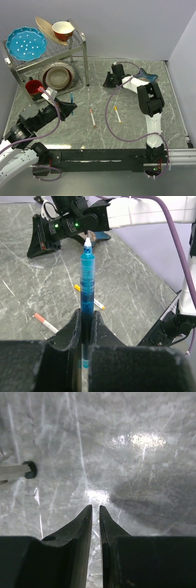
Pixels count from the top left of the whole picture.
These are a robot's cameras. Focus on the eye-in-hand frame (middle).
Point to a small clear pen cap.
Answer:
(37, 266)

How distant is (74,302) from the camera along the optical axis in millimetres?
498

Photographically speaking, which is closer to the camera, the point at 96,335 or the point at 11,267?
the point at 96,335

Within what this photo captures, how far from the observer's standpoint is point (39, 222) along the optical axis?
0.432 meters

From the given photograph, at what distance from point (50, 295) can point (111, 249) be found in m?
0.387

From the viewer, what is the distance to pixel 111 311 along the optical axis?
0.540 meters

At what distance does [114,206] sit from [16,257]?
0.341m

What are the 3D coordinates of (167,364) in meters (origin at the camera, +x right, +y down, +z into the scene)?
(0.014, 0.014, 0.031)

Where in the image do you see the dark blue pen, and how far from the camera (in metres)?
(87, 278), 0.101 metres

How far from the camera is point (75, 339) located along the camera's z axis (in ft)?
0.264

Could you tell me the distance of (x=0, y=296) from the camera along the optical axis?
1.361 feet

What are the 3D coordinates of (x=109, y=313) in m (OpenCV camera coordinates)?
(0.037, 0.064, 0.531)

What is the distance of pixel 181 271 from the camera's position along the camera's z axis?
75.2cm

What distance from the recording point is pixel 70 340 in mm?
78

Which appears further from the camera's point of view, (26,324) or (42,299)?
(42,299)

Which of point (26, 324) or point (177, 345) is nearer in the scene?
point (26, 324)

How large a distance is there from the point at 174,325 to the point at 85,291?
1.672ft

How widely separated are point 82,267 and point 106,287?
1.618 ft

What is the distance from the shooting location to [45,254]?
0.555 meters
